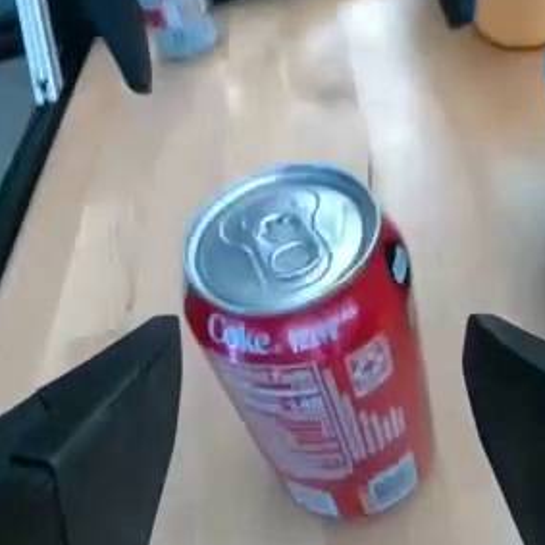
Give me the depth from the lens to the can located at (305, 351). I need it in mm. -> 153
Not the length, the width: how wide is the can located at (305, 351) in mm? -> 56
